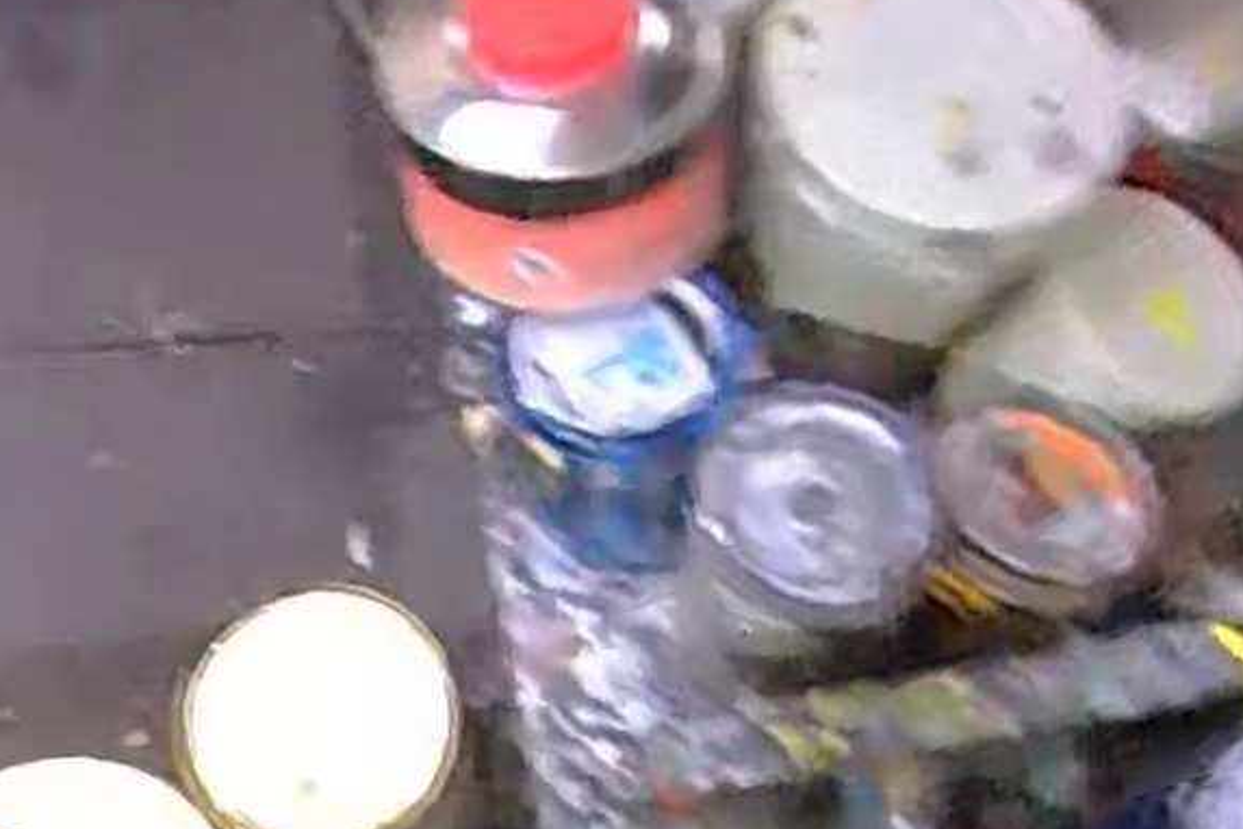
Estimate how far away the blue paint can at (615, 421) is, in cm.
52.5
